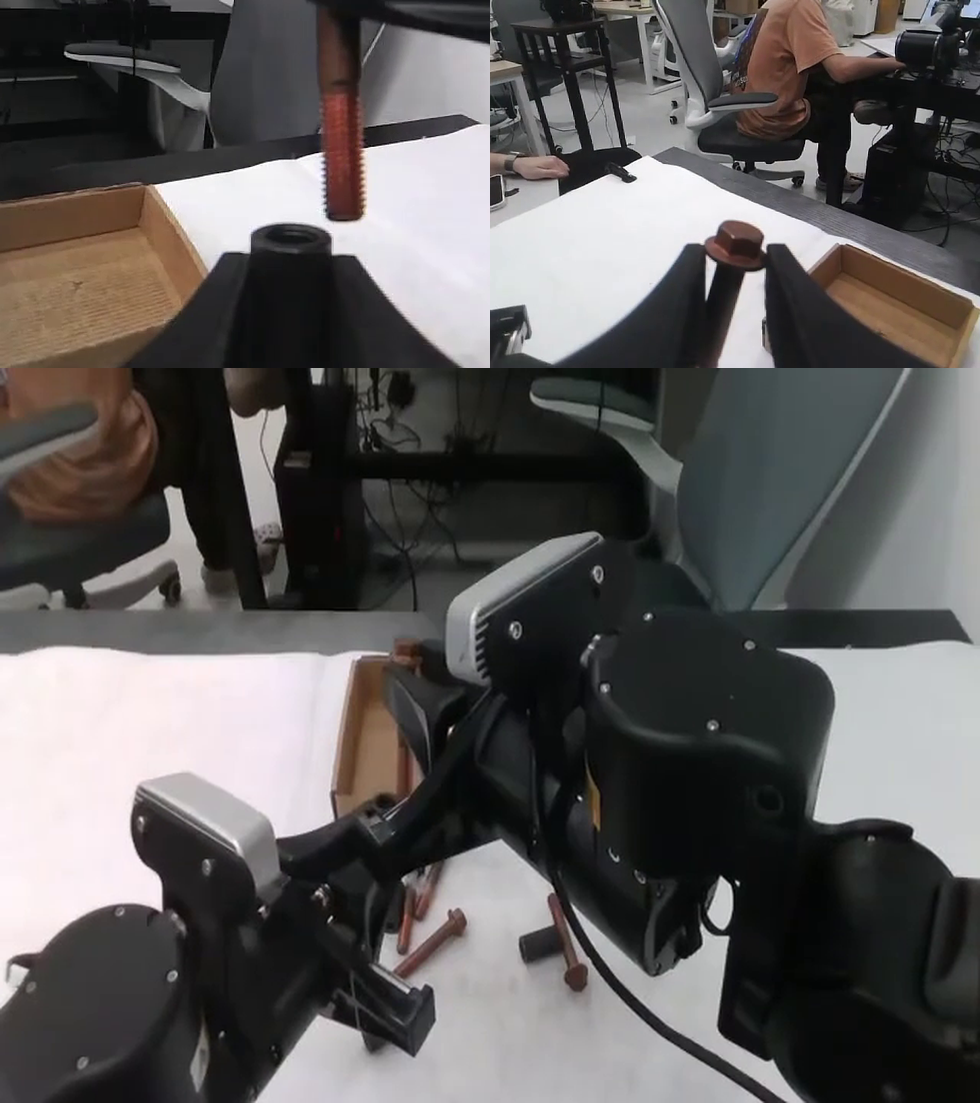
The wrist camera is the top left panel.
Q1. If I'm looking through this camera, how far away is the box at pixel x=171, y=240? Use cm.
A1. 40.4 centimetres

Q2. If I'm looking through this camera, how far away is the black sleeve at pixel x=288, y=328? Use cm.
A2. 10.6 centimetres

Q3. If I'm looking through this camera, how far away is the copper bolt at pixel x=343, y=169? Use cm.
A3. 9.9 centimetres

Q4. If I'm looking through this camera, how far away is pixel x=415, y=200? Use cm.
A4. 56.1 centimetres

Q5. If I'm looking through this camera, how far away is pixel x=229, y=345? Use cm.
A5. 8.7 centimetres

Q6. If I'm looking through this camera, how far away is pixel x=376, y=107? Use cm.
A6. 102.3 centimetres

